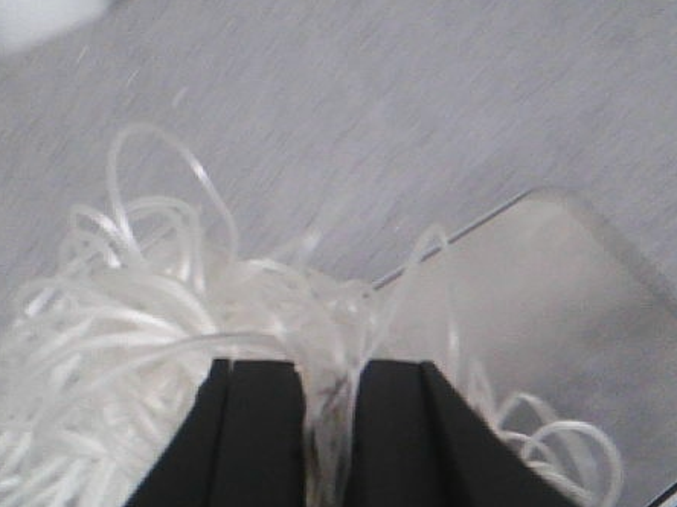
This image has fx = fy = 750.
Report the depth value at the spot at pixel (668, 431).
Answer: 31.0 centimeters
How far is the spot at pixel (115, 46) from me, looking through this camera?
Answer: 50.0 centimeters
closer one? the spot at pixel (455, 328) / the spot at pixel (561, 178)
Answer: the spot at pixel (455, 328)
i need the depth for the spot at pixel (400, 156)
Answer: 44.0 centimeters
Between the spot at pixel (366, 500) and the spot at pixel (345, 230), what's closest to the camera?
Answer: the spot at pixel (366, 500)
